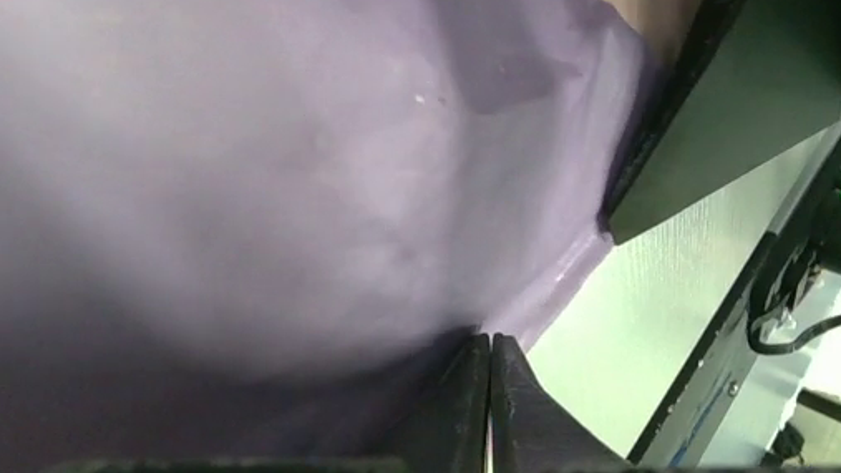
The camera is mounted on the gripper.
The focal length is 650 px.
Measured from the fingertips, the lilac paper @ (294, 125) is 3.0 inches away.
